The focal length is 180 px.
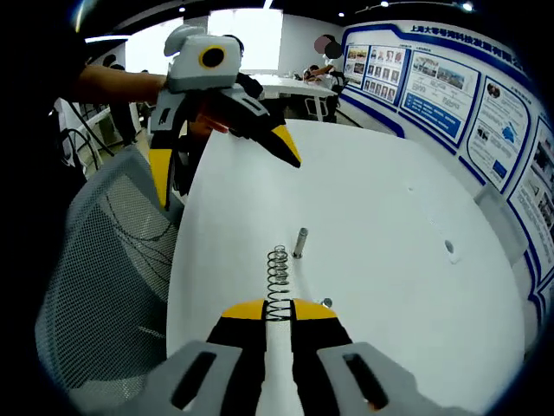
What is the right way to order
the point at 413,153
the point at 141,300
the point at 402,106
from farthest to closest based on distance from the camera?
the point at 402,106
the point at 413,153
the point at 141,300

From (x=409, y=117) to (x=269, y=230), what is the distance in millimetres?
2788

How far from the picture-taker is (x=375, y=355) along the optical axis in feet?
0.145

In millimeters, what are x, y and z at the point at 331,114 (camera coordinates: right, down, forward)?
(725, -1394, 2217)

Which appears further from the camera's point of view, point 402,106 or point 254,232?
point 402,106

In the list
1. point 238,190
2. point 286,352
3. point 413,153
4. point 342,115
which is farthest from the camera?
point 342,115

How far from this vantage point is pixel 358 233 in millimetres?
313

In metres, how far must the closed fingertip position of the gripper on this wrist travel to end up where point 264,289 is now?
0.116

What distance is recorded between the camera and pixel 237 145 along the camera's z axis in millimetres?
508

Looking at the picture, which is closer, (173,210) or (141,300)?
(141,300)

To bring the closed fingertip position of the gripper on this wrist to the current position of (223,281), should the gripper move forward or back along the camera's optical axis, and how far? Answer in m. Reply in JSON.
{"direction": "forward", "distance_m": 0.107}

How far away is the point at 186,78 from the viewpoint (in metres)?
0.126

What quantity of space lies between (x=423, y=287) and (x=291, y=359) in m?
0.261

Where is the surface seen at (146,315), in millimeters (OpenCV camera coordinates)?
(-200, 151, 189)

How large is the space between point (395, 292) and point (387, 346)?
91mm

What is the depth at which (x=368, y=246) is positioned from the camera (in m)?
0.294

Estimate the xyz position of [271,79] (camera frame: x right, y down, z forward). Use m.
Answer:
(-0.135, -2.084, 2.260)

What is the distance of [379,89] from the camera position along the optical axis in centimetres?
226.2

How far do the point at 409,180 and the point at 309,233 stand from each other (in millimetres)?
438

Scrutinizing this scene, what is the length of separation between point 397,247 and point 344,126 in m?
0.647

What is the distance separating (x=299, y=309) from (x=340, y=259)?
198 mm

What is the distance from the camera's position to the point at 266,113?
7.22 inches

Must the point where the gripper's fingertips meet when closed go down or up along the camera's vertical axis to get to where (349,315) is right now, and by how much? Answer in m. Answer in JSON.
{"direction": "down", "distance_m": 0.077}

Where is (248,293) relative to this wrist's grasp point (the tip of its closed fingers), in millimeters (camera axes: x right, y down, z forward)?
(-47, 43, 99)

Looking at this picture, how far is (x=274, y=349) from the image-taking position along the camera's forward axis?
17.6 cm

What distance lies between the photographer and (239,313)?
83mm

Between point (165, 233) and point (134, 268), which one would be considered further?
point (165, 233)
